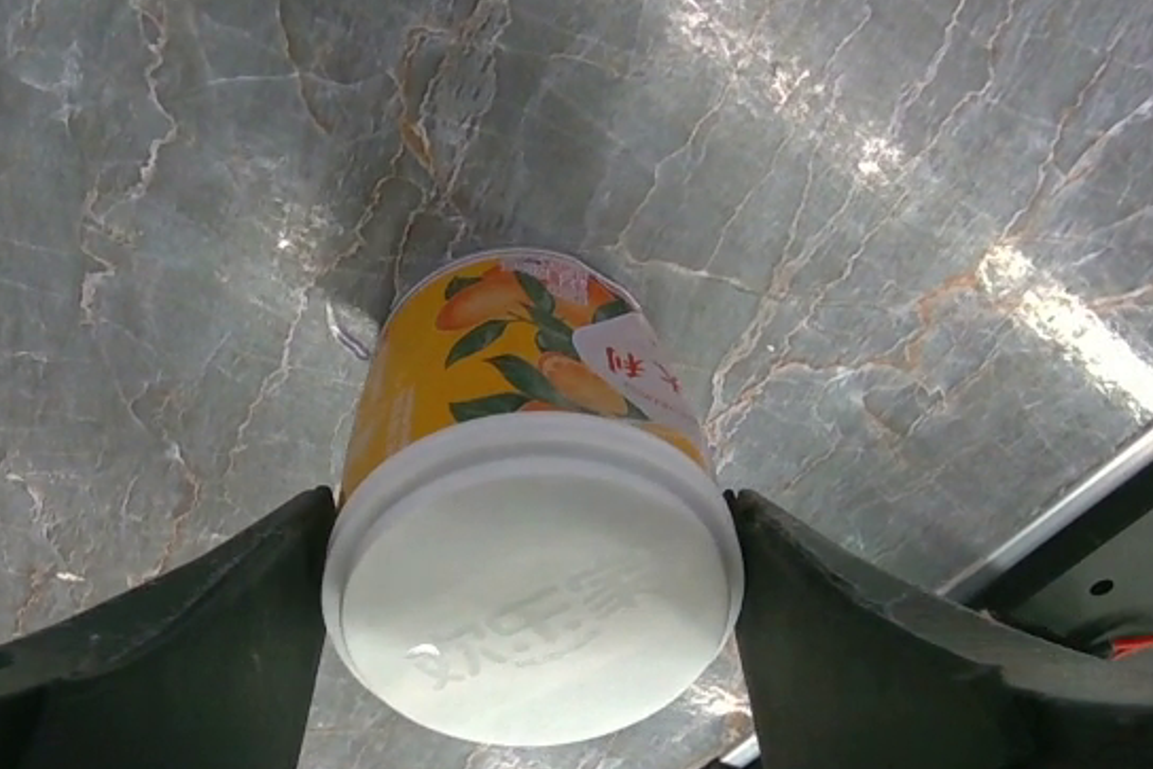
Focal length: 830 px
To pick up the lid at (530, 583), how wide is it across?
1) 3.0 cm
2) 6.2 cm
2
